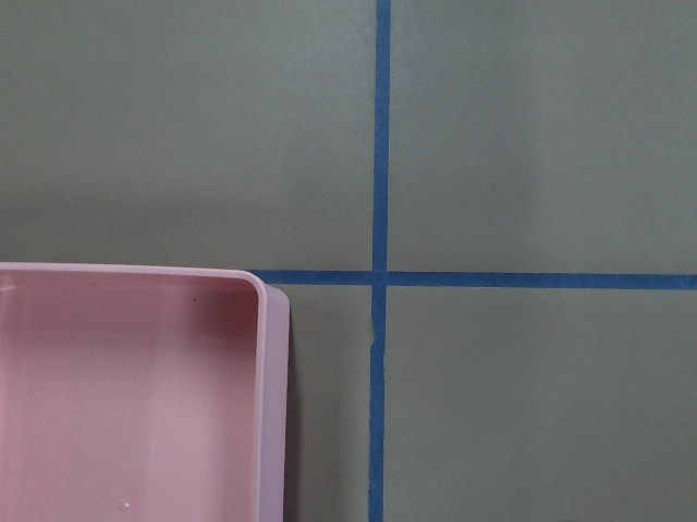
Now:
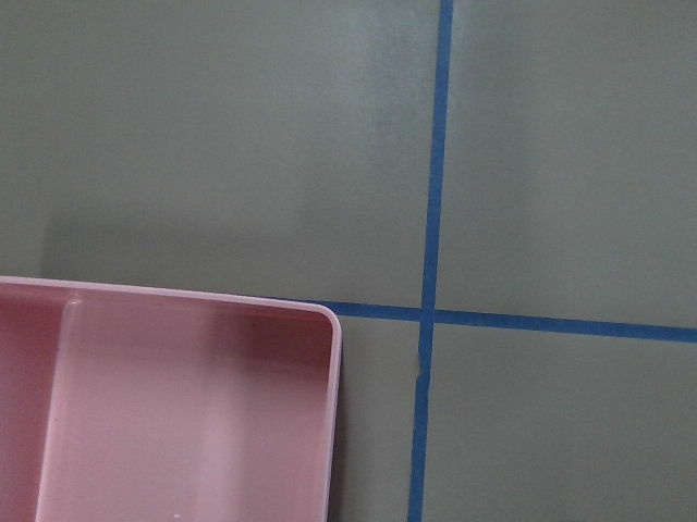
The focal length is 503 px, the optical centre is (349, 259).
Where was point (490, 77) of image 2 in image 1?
[435, 17]
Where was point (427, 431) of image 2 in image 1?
[385, 401]
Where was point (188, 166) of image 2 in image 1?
[117, 136]
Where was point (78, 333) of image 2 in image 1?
[12, 321]
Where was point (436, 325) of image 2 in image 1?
[389, 288]
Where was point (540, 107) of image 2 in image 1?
[491, 45]
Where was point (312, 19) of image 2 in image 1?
out of view
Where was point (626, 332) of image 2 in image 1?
[594, 283]
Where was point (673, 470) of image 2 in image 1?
[650, 428]
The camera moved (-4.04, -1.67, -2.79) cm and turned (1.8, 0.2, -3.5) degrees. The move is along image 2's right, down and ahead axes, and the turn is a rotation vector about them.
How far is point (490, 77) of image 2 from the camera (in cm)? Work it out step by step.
Match in image 1: (435, 17)
Lens distortion: small
Without the rotation = (435, 17) rotated by (-1.8, -0.2, 3.5) degrees = (446, 42)
Parallax in x = 446 - 490 = -44 px
Pixels from centre = 446 - 349 = 97 px
Depth = (focal length · move right - pixels from centre · move ahead) / parallax = (503 · (-4.04) - 97 · (-2.79)) / (-44) = (-2032.12 - (-270.63)) / (-44) = -1761.49 / (-44) = 40.0 cm
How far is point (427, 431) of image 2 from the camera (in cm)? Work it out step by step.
Match in image 1: (385, 401)
Lens distortion: small
Without the rotation = (385, 401) rotated by (-1.8, -0.2, 3.5) degrees = (374, 420)
Parallax in x = 374 - 427 = -53 px
Pixels from centre = 374 - 349 = 25 px
Depth = (focal length · move right - pixels from centre · move ahead) / parallax = (503 · (-4.04) - 25 · (-2.79)) / (-53) = (-2032.12 - (-69.75)) / (-53) = -1962.37 / (-53) = 37.0 cm
